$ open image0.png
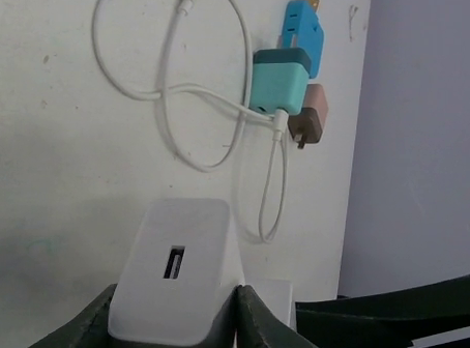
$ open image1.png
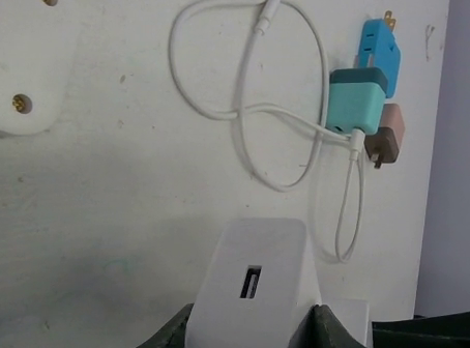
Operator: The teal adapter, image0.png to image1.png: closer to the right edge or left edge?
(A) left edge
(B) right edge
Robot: (B) right edge
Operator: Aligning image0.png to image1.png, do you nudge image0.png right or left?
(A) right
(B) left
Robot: (A) right
